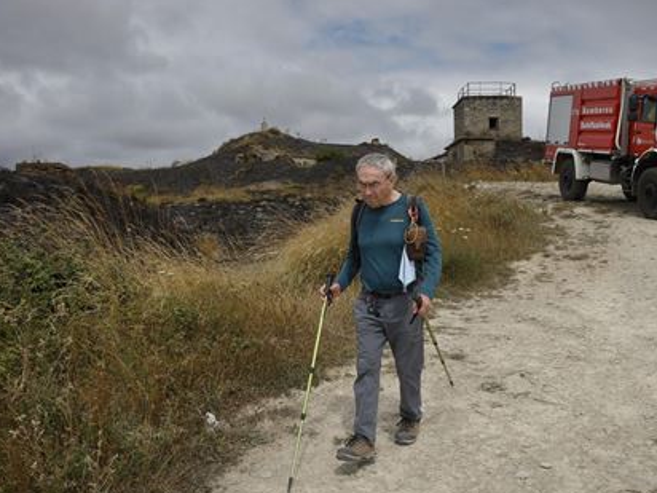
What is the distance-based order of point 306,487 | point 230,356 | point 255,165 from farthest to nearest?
1. point 255,165
2. point 230,356
3. point 306,487

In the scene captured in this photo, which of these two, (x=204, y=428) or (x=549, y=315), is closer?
(x=204, y=428)

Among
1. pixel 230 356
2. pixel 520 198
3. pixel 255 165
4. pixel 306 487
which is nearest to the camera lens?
pixel 306 487

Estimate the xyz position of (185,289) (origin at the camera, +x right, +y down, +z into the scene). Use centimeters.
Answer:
(-131, 40, 617)

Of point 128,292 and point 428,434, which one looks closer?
point 428,434

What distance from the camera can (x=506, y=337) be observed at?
22.9ft

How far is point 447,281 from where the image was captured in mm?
9291

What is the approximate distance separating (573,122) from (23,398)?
14.4 m

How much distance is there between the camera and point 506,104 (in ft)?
154

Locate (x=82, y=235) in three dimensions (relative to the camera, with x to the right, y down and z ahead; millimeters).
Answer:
(-2458, -113, 6768)

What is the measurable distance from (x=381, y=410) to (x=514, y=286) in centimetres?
496

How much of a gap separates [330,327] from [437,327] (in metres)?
1.41

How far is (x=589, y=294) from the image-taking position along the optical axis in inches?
344

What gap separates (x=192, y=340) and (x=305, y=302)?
159 cm

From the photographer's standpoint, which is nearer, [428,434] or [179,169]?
[428,434]

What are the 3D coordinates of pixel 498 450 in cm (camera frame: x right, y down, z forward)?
(114, 137, 434)

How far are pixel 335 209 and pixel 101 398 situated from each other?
9.35 m

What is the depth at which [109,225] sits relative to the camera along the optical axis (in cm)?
958

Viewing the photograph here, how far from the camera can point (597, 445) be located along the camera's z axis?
14.4ft

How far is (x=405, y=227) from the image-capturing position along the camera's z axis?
4133mm

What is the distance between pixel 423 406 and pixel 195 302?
2.22 metres

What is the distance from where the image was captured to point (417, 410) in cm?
449

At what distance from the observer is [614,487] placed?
3.86 m
